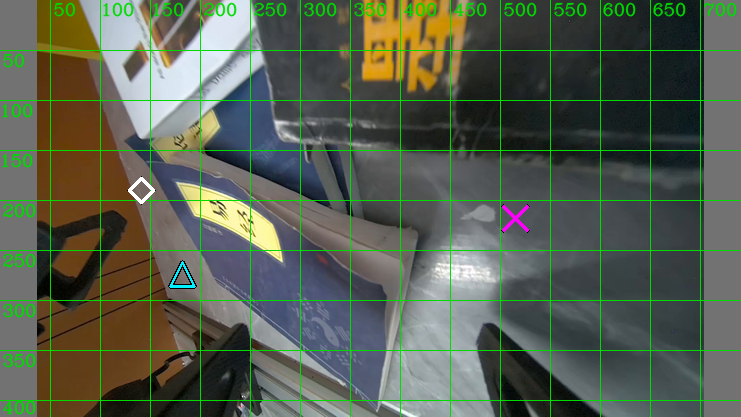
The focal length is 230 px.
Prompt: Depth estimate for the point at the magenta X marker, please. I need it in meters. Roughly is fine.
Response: 0.09

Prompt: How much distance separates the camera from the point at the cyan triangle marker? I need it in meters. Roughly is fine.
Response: 0.39

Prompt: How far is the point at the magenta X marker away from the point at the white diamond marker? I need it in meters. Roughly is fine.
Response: 0.57

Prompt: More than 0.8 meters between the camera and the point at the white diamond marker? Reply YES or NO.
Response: NO

